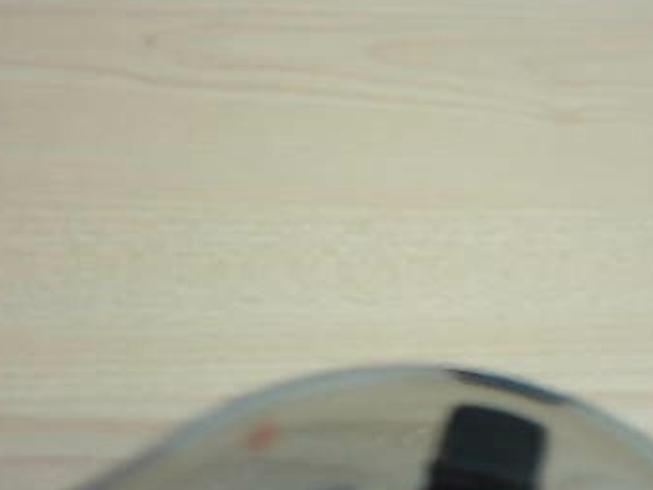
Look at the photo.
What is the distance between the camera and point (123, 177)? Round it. 21 cm
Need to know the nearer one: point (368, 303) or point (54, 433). point (54, 433)
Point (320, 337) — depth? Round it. 17 cm
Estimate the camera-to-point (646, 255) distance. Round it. 20 cm
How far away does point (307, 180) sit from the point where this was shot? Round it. 22 cm
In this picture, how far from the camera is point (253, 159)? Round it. 22 cm
